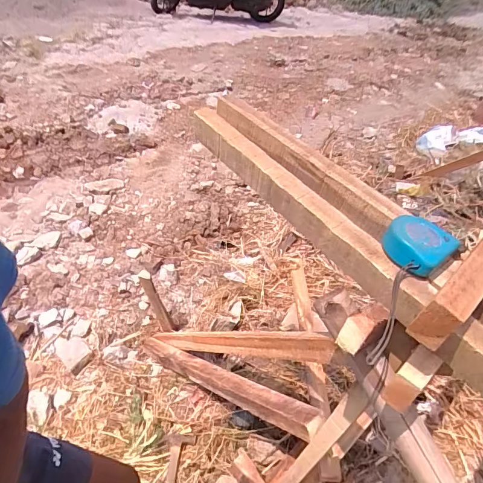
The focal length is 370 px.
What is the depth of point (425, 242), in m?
0.441
